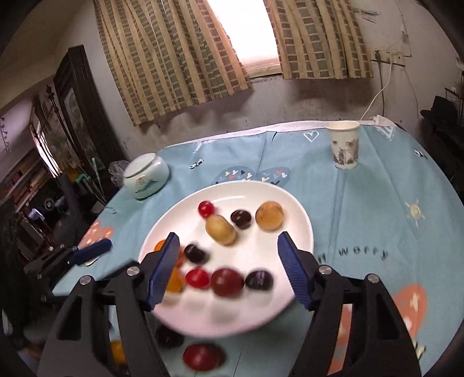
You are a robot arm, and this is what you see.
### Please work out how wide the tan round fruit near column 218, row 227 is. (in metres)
0.031 metres

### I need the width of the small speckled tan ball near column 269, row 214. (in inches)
1.6 inches

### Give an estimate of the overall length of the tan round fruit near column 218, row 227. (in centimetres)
5.1 centimetres

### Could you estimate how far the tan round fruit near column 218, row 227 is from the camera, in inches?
9.6 inches

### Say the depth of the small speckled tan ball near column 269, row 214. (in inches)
9.1 inches

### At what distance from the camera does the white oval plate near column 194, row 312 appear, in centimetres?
18.0 centimetres

